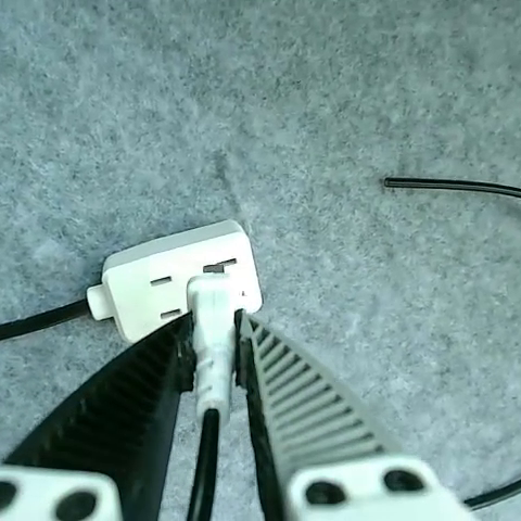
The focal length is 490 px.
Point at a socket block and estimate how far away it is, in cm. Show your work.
Pixel: (154, 288)
Edge pixels: (88, 303), (254, 262)
Span in the image = sqrt((254 - 88)^2 + (303 - 262)^2) = 171 px
Actual span ≈ 5.8 cm
Distance from the camera = focal length * actual span / span in the image = 490 * 5.8 / 171 = 16.6 cm
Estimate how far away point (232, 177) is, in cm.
17.4
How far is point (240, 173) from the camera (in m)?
0.17
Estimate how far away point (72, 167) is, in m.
0.16
